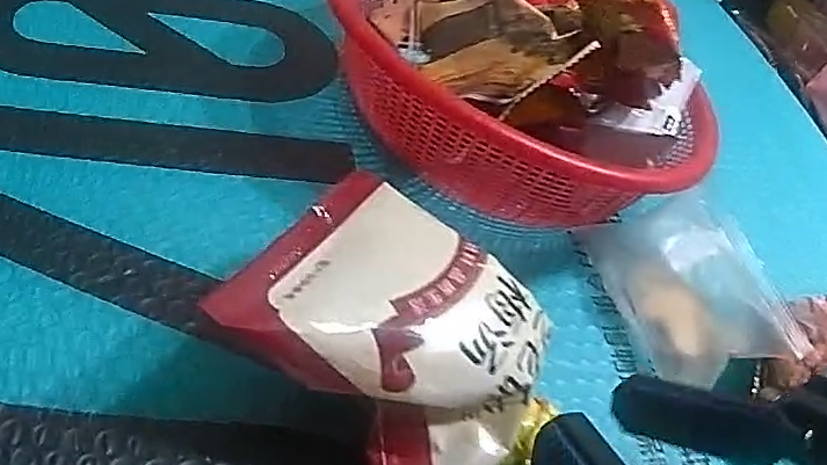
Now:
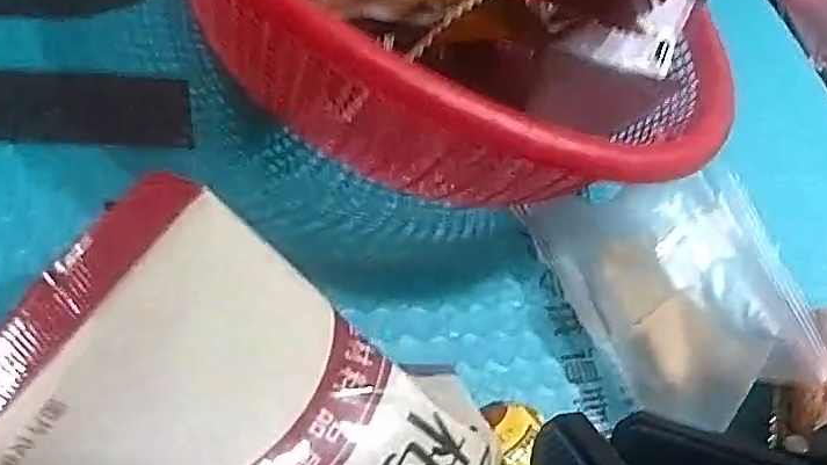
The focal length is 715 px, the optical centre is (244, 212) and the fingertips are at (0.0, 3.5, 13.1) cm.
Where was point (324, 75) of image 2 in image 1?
[444, 134]
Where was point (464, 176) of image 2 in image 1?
[534, 201]
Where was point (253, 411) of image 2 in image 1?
[422, 268]
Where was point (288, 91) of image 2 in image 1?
[420, 146]
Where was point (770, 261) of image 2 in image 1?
[755, 266]
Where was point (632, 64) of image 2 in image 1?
[648, 129]
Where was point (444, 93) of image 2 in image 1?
[516, 137]
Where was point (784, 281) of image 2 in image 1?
[763, 279]
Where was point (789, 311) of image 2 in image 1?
[765, 299]
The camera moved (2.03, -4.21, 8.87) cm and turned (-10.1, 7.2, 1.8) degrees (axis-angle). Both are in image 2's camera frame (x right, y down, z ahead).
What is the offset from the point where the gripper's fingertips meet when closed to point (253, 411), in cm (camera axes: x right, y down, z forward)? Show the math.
Same point in image 1: (422, 268)
Lens distortion: small
Corrected for the turn = (422, 268) rotated by (10.1, -7.2, -1.8) degrees = (329, 138)
Disparity in y = 138 - 411 = -273 px
Pixels from centre = 138 - 212 = -74 px
Depth = (focal length * move down - pixels from centre * move ahead) / disparity = (715 * (-4.21) - (-74) * 8.87) / (-273) = (-3010.15 - (-656.38)) / (-273) = -2353.77 / (-273) = 8.6 cm
Right of the camera = (x - centre x) * depth / focal length = (253 - 244) * 8.6 / 715 = 0.1 cm
Down from the camera = (y - centre y) * depth / focal length = (411 - 212) * 8.6 / 715 = 2.4 cm
Offset = (right, down, depth) - fingertips = (0.1, 2.4, 8.6) - (0.0, 3.5, 13.1) = (0.1, -1.1, -4.5) cm
Would closing now pinch that exact spot? no
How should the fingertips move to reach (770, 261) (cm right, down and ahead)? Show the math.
Same point in image 1: (755, 266)
Lens distortion: too large to triangulate
Depth by eye ≈ 15.6 cm
Right of the camera ≈ 14.4 cm
Down from the camera ≈ 1.3 cm
Offset = (right, down, depth) - fingertips = (14.4, 1.3, 15.6) - (0.0, 3.5, 13.1) = (14.4, -2.2, 2.5) cm
Would closing now pinch that exact spot? no
